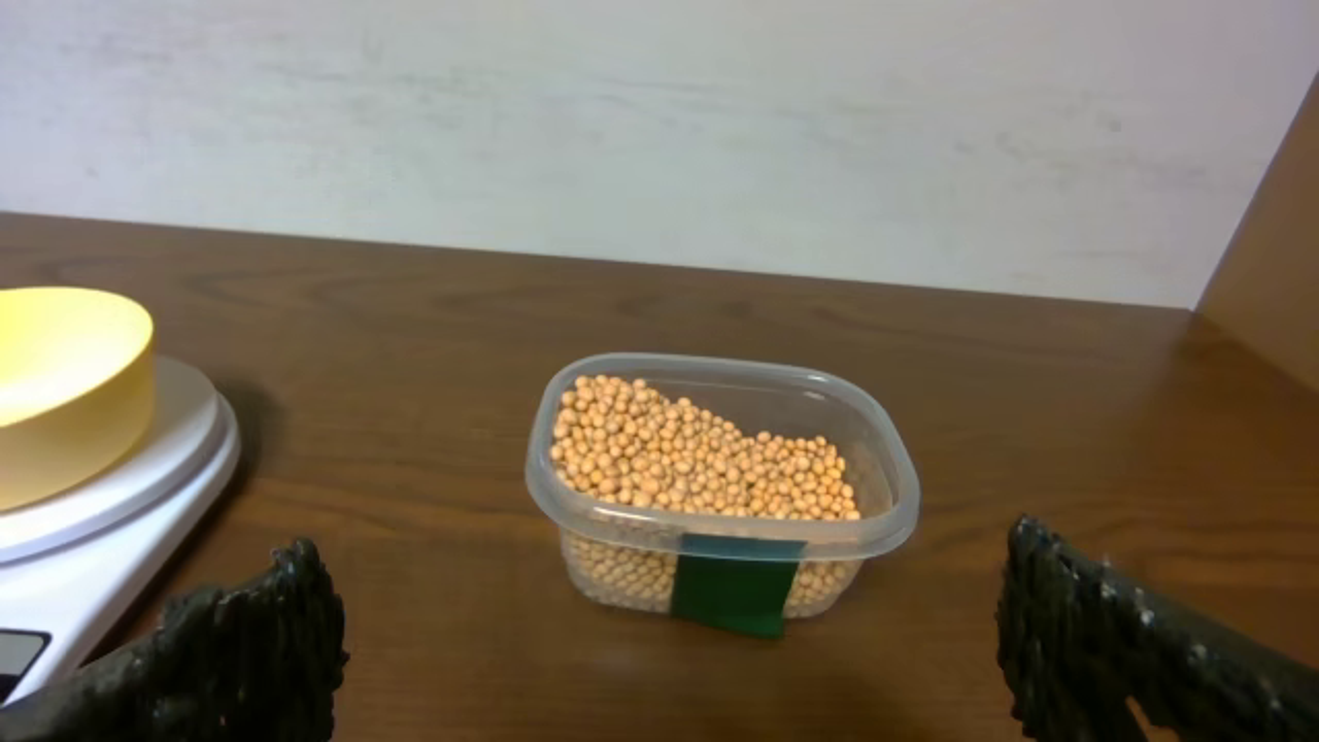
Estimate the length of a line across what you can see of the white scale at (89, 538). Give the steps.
Real size ≈ 4.9 cm
Edge pixels: (52, 498), (148, 578)
Apparent size = √((148 - 52)² + (578 - 498)²) = 125 px
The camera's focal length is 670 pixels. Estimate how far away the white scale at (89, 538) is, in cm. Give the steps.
Depth = focal length · real size / apparent size = 670 · 4.9 / 125 = 26.3 cm
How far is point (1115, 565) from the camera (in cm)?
33.9
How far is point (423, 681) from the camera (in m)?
0.26
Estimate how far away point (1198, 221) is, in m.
0.61
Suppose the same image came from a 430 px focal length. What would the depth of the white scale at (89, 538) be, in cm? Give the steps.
Depth = focal length · real size / apparent size = 430 · 4.9 / 125 = 16.9 cm
